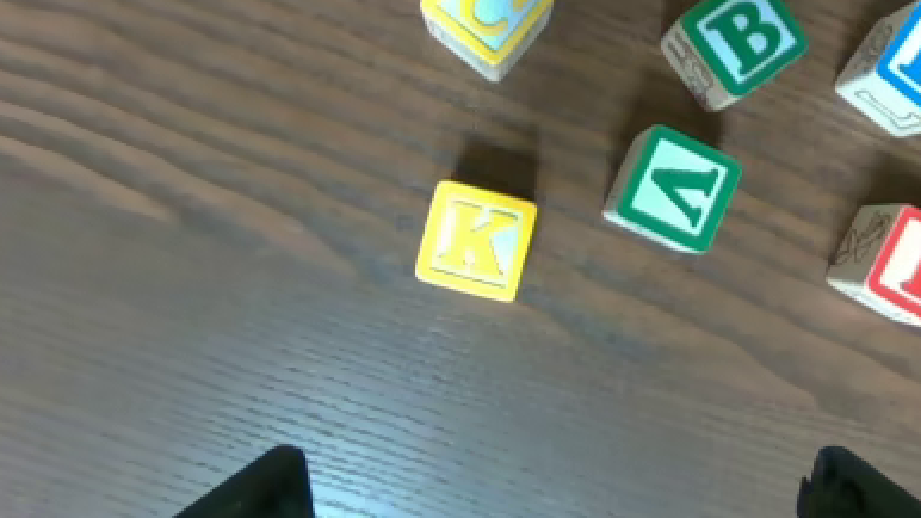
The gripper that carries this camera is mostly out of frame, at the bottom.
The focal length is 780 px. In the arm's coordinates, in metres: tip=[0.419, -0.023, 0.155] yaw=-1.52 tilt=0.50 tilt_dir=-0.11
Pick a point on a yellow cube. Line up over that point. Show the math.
Yellow cube: pixel (480, 225)
Where the gripper would land: (504, 339)
Error right in the image ≈ -0.008 m
Error up in the image ≈ 0.036 m
Image right, in the arm's axes = (cos(yaw), sin(yaw)) = (cos(-1.52), sin(-1.52)) = (0.051, -0.999)
Image up, in the arm's axes = (-sin(yaw), cos(yaw)) = (0.999, 0.051)
Move = error right · image right + error up · image up = -0.008 · (0.051, -0.999) + 0.036 · (0.999, 0.051) = (0.036, 0.010) m
Target = tip + move = (0.419, -0.023) + (0.036, 0.010) = (0.455, -0.013) m
Length of the move = √(0.036² + 0.010²) = 0.037 m
Already lined up (within 0.02 m)? 0.037 ≥ 0.02, so no
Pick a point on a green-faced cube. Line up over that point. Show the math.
Green-faced cube: pixel (676, 182)
Where the gripper would land: (504, 339)
Error right in the image ≈ 0.049 m
Error up in the image ≈ 0.050 m
Image right, in the arm's axes = (cos(yaw), sin(yaw)) = (cos(-1.52), sin(-1.52)) = (0.051, -0.999)
Image up, in the arm's axes = (-sin(yaw), cos(yaw)) = (0.999, 0.051)
Move = error right · image right + error up · image up = 0.049 · (0.051, -0.999) + 0.050 · (0.999, 0.051) = (0.052, -0.046) m
Target = tip + move = (0.419, -0.023) + (0.052, -0.046) = (0.471, -0.069) m
Length of the move = √(0.052² + (-0.046)²) = 0.069 m
Already lined up (within 0.02 m)? 0.069 ≥ 0.02, so no
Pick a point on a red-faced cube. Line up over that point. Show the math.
Red-faced cube: pixel (905, 268)
Where the gripper would land: (504, 339)
Error right in the image ≈ 0.119 m
Error up in the image ≈ 0.025 m
Image right, in the arm's axes = (cos(yaw), sin(yaw)) = (cos(-1.52), sin(-1.52)) = (0.051, -0.999)
Image up, in the arm's axes = (-sin(yaw), cos(yaw)) = (0.999, 0.051)
Move = error right · image right + error up · image up = 0.119 · (0.051, -0.999) + 0.025 · (0.999, 0.051) = (0.031, -0.118) m
Target = tip + move = (0.419, -0.023) + (0.031, -0.118) = (0.450, -0.141) m
Length of the move = √(0.031² + (-0.118)²) = 0.122 m
Already lined up (within 0.02 m)? 0.122 ≥ 0.02, so no
